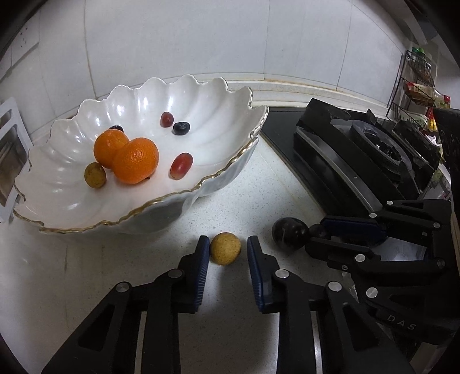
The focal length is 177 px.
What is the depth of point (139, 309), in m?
0.062
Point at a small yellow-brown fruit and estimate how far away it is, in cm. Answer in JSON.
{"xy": [95, 175], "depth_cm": 13.9}
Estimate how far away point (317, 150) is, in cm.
21.3
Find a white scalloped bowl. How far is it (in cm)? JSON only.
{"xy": [219, 95], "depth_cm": 21.5}
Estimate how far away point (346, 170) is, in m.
0.178
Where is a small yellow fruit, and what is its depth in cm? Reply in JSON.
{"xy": [225, 248], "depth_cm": 11.3}
